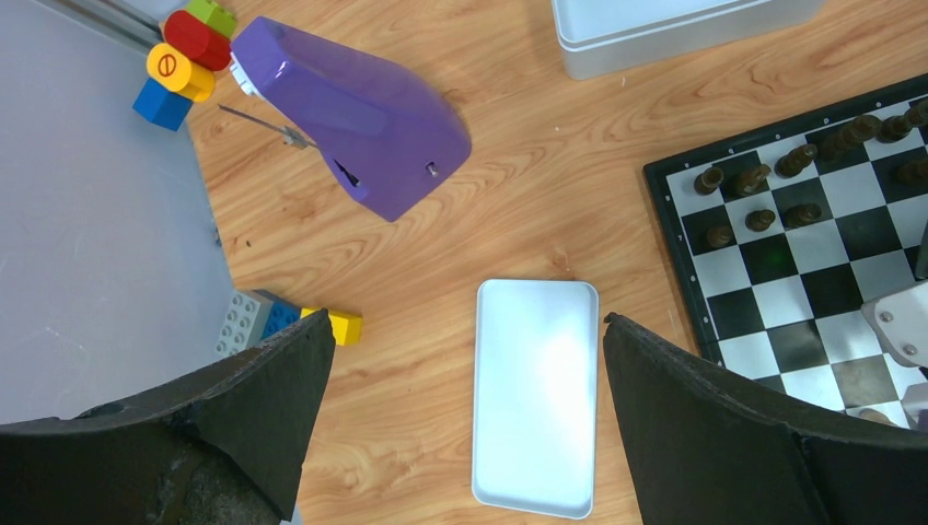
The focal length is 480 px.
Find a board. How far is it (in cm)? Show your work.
Location: (833, 290)
Edges: (784, 121), (874, 408)
Apparent span = sqrt((874 - 784)^2 + (408 - 121)^2) = 301 px
True span: about 20.7 cm
Depth = focal length * true span / apparent span = 480 * 20.7 / 301 = 33.0 cm
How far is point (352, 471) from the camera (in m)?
0.445
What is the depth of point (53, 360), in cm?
35.2
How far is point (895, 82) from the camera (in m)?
0.333
